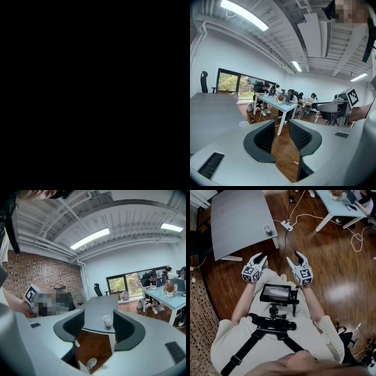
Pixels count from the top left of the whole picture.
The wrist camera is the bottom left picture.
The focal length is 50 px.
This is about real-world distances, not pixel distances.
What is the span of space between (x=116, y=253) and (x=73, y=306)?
8.866ft

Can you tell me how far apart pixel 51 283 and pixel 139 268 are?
3.490 metres

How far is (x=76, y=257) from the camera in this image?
7.397 ft

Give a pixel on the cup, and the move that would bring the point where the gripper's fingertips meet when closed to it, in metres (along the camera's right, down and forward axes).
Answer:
(107, 321), offset (0.112, 0.285, 0.310)

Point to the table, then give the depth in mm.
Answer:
(98, 306), 946 mm

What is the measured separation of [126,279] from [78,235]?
8.757 feet

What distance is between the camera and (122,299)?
2.260 metres

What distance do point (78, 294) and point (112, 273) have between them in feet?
6.380

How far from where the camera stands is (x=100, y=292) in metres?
2.206

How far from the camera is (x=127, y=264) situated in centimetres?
209.2

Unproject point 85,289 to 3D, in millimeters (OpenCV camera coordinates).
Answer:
(-371, 331, 2845)

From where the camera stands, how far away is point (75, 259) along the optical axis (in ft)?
7.463

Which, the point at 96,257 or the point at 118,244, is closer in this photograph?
the point at 118,244

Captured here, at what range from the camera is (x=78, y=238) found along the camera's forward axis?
64.44 inches

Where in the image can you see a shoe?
(88,364)

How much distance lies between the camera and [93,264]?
276.4cm

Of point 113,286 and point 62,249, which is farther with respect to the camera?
point 113,286

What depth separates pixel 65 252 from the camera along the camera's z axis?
1.889 metres

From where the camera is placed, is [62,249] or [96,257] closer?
[62,249]

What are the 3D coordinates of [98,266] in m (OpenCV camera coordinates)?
(0.273, -0.808, 2.653)
